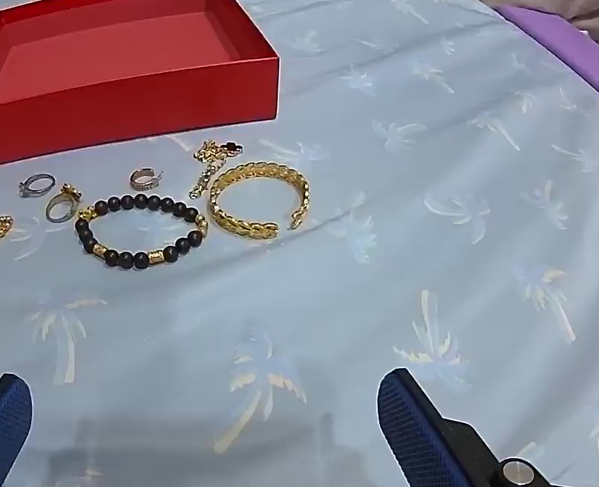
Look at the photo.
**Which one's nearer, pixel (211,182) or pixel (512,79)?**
pixel (211,182)

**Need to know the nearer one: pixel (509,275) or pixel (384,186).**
pixel (509,275)

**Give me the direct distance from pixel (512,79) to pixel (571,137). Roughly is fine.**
roughly 4 in

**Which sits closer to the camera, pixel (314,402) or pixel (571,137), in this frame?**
pixel (314,402)

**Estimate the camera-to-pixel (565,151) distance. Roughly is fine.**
roughly 14 in

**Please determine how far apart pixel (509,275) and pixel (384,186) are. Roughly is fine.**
roughly 4 in

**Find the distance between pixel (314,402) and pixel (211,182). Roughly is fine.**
roughly 6 in

